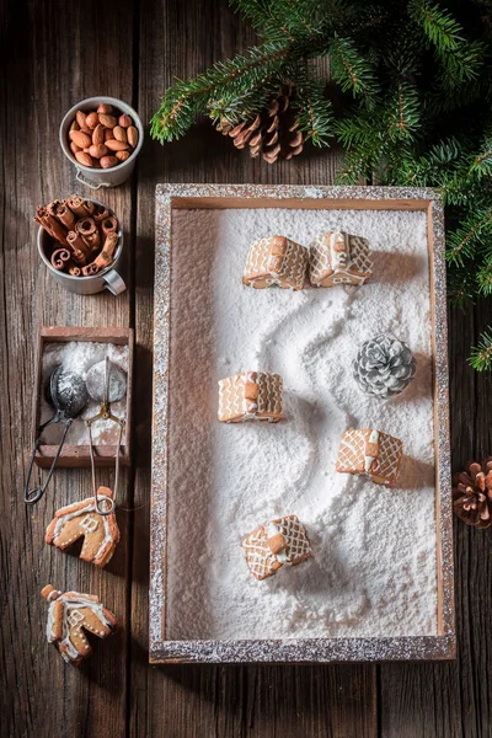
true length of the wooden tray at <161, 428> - 0.44 meters
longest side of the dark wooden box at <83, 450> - 0.13 meters
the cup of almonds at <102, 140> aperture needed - 0.08 meters
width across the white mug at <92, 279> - 0.09 meters
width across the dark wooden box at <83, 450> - 0.09 meters
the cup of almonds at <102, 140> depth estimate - 1.34 meters
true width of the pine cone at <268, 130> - 0.08 meters
